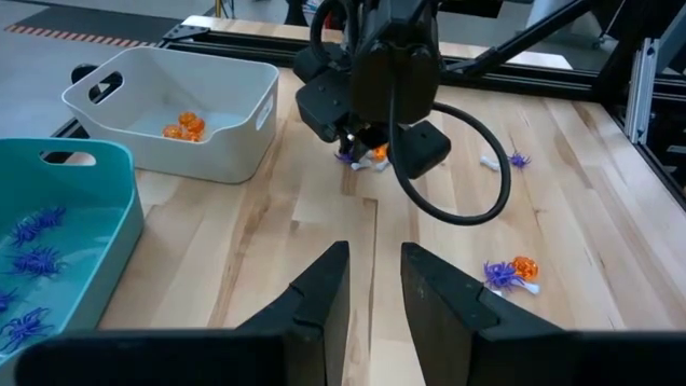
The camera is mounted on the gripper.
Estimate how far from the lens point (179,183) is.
38.3 centimetres.
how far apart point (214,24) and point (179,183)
42.4 centimetres.
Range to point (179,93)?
46.3 centimetres.
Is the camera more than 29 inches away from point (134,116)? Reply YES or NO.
NO.
